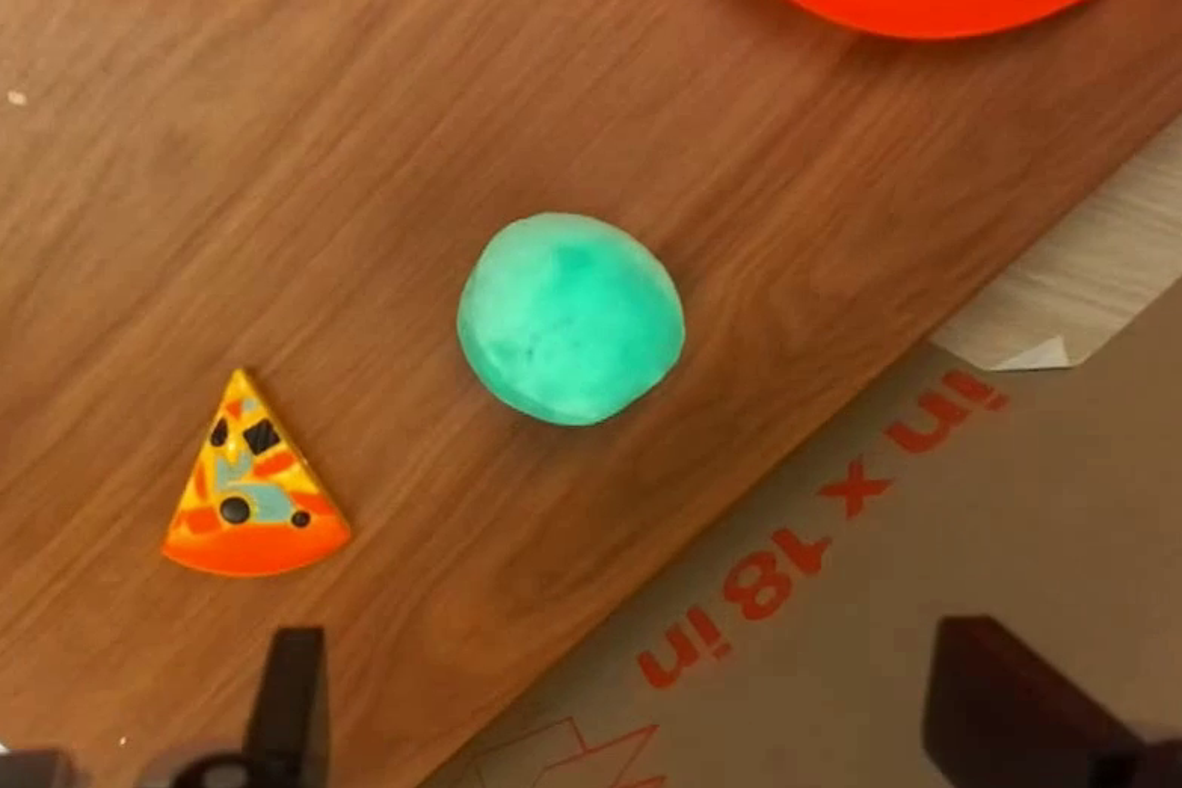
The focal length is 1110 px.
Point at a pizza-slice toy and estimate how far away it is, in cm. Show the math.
Location: (257, 526)
Edge pixels: (165, 539), (299, 451)
Size in the image = √((299 − 165)² + (539 − 451)²) = 160 px
Actual size ≈ 5.7 cm
Distance from the camera = focal length × actual size / size in the image = 1110 × 5.7 / 160 = 39.5 cm
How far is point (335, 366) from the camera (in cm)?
38.5
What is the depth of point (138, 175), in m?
0.36
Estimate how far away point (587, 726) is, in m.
0.44
